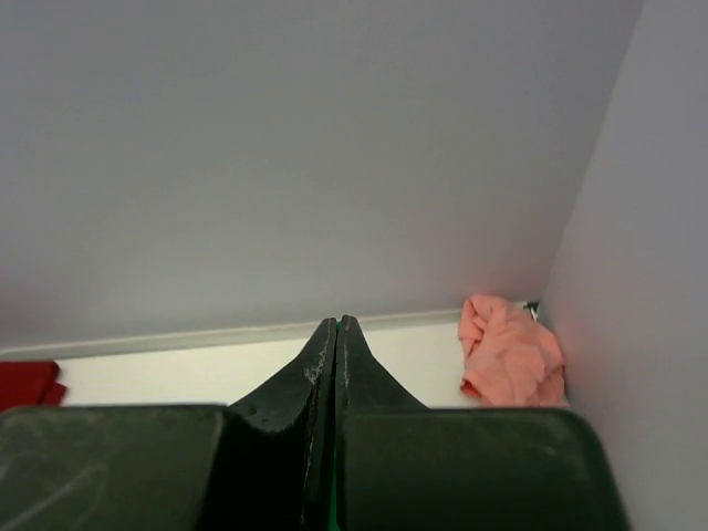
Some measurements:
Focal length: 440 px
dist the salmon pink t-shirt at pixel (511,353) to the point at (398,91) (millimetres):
443
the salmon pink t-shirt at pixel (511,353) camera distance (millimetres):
707
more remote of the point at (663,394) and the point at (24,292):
point at (24,292)
